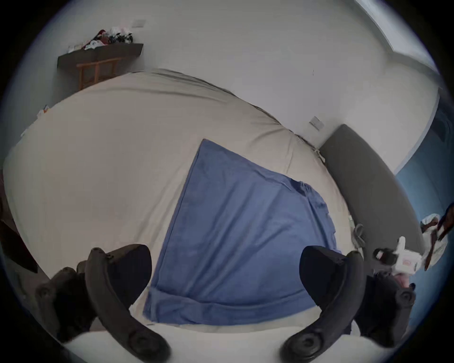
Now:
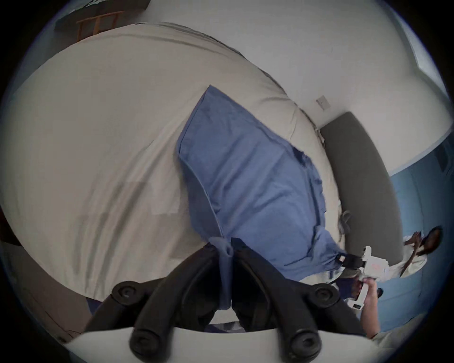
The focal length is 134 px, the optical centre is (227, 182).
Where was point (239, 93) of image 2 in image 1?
[232, 139]
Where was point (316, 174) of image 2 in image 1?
[318, 199]
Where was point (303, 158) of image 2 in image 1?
[301, 188]
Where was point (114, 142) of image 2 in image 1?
[128, 205]
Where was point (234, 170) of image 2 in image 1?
[231, 218]
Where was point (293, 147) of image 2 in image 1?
[290, 179]
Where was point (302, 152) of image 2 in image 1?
[300, 182]
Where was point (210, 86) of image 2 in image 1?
[204, 139]
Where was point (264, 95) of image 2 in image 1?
[257, 133]
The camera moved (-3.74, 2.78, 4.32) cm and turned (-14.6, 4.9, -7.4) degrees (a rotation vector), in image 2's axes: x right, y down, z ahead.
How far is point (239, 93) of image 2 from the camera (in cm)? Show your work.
In image 1: (232, 139)
Lens distortion: too large to triangulate
Depth ≈ 42.3 cm
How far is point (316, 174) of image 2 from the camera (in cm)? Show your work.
In image 1: (318, 199)
Lens distortion: too large to triangulate
Depth ≈ 53.3 cm
